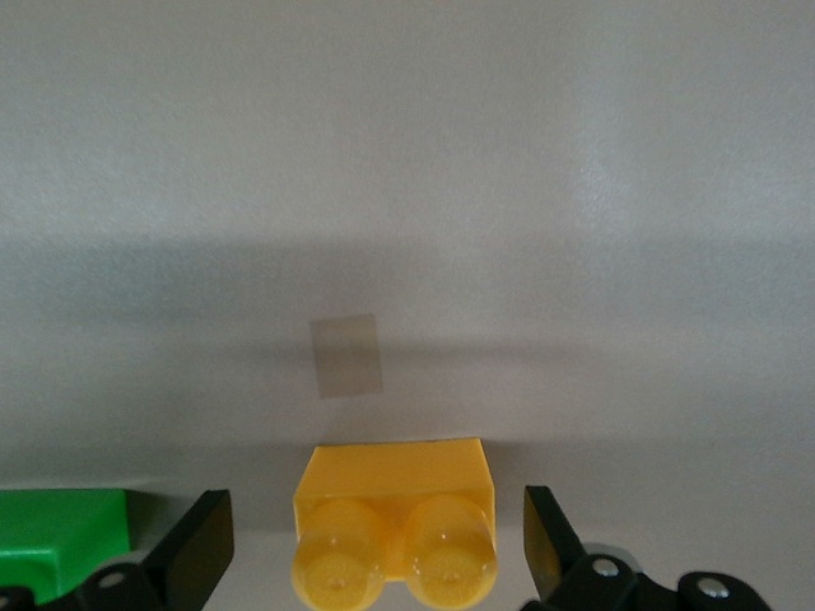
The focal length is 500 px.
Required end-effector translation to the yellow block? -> right 0.004 meters, down 0.001 meters and back 0.008 meters
